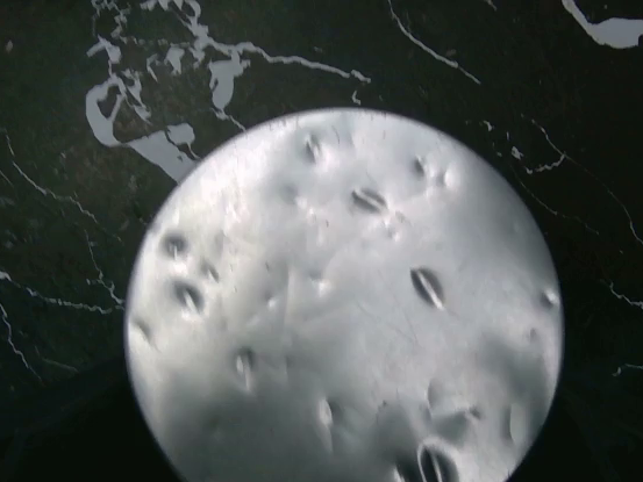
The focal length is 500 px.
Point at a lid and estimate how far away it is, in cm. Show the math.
Position in the image: (344, 325)
Endpoints: (124, 329), (563, 329)
Apparent size = 563 − 124 = 439 px
True size ≈ 8.0 cm
Distance = focal length × true size ÷ apparent size = 500 × 8.0 ÷ 439 = 9.1 cm
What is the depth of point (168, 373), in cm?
8.7
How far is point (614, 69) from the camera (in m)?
0.180
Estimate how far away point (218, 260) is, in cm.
9.0
